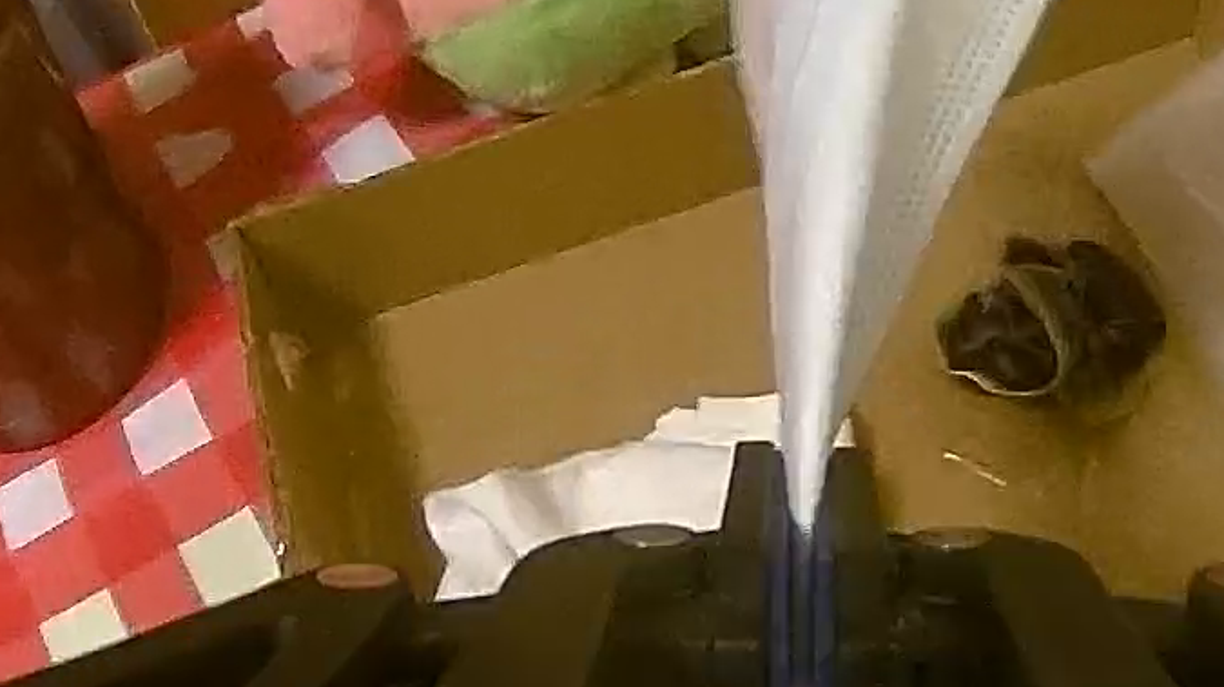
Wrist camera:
The camera is staying still. Which way should the open cardboard box seen at x=414, y=267 move so it's centred from side to side in the photo?
[1] right [2] left
=> 1
Quick one: the dark scrunchie seen at x=1047, y=330 wider than 100 mm?
[1] No [2] Yes
=> 1
The dark scrunchie seen at x=1047, y=330 doesn't move. Which way, right or left, does the open cardboard box seen at x=414, y=267 need to travel in the image to reach it?
[1] left [2] right
=> 2
